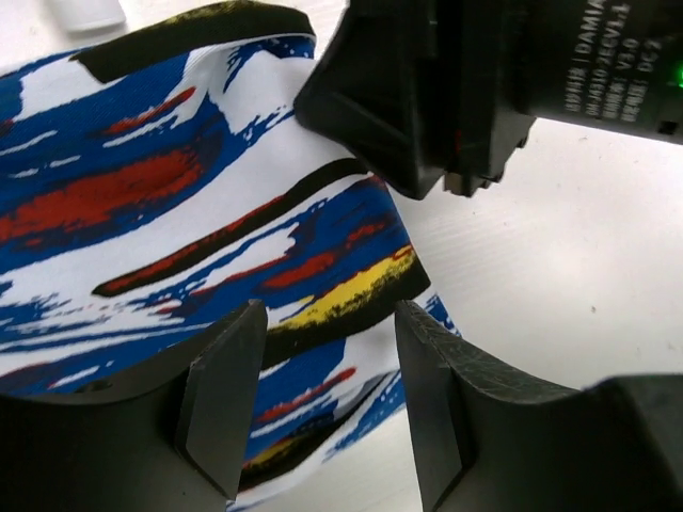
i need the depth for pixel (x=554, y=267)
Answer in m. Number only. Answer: 0.254
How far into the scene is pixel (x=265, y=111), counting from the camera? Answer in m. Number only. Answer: 0.201
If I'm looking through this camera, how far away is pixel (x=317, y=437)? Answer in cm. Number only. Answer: 20.5
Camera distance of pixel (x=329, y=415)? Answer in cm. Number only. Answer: 20.3
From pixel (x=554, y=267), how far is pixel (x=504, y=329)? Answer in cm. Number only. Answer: 5.0
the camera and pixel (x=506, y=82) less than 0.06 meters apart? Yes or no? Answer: no
